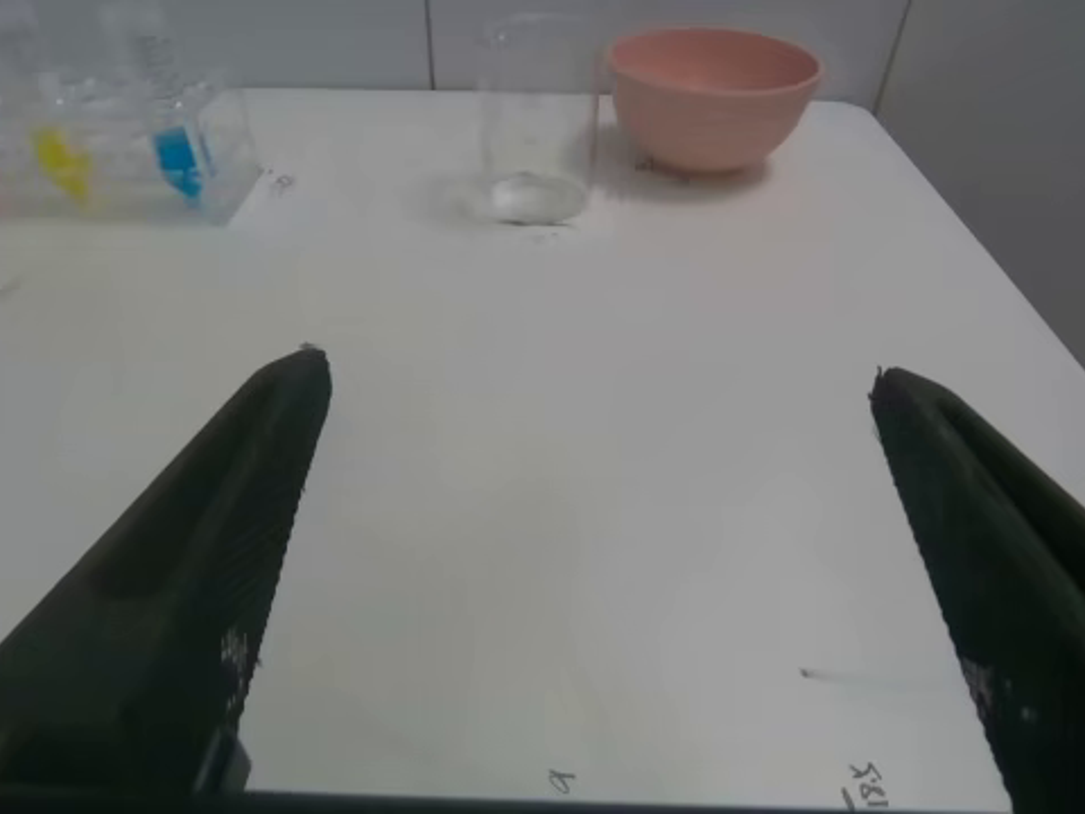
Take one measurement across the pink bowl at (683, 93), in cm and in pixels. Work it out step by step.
True span ≈ 12.4 cm
Edge pixels: (615, 99), (808, 99)
Span in the image = 808 − 615 = 193 px
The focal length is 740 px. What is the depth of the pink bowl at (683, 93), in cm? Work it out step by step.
Depth = focal length × true span / span in the image = 740 × 12.4 / 193 = 47.5 cm
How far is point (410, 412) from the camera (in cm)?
34.1
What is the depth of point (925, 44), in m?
0.620
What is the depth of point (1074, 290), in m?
0.782
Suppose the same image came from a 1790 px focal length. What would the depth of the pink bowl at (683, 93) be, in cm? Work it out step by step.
Depth = focal length × true span / span in the image = 1790 × 12.4 / 193 = 115.0 cm
